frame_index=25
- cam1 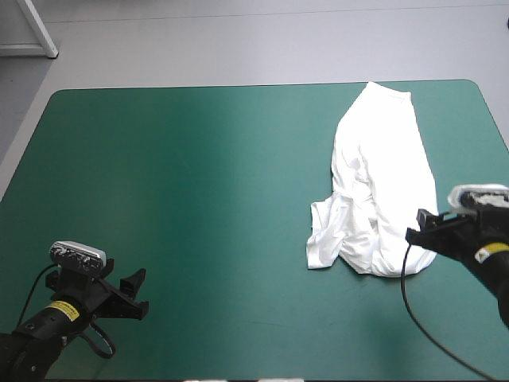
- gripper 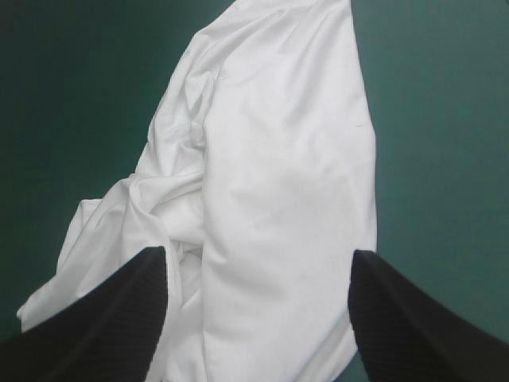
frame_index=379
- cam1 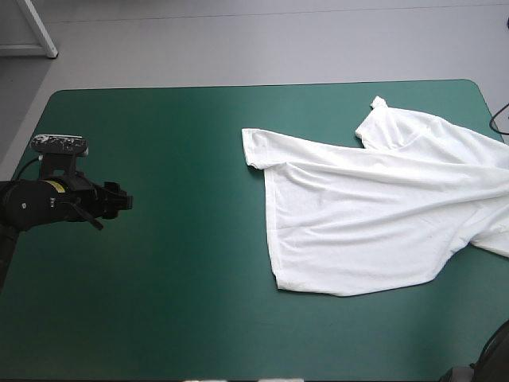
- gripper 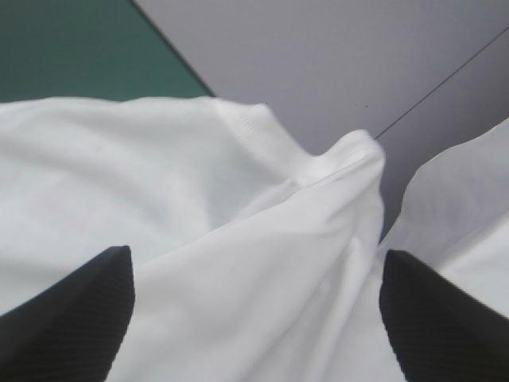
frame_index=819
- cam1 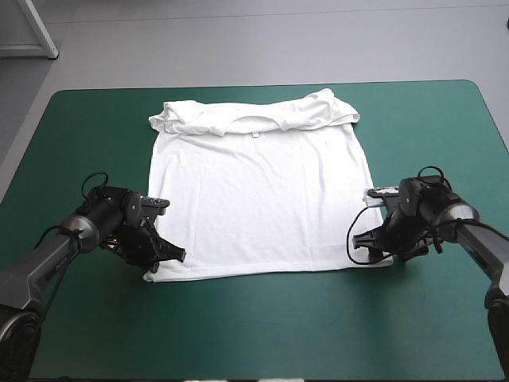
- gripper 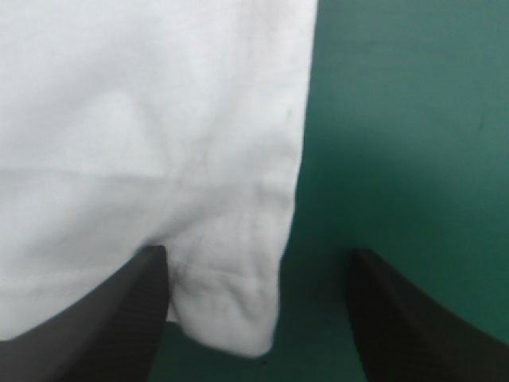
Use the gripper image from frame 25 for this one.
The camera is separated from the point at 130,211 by 11.5 inches.
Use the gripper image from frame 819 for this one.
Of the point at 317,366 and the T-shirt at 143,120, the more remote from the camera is the point at 317,366.
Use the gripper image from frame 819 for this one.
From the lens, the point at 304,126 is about 4.0 inches away.
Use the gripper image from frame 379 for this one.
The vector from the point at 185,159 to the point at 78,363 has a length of 7.5 inches.
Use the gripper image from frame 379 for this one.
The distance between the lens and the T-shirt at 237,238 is 9.9 inches.
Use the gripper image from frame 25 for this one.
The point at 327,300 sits 11.5 inches from the camera.
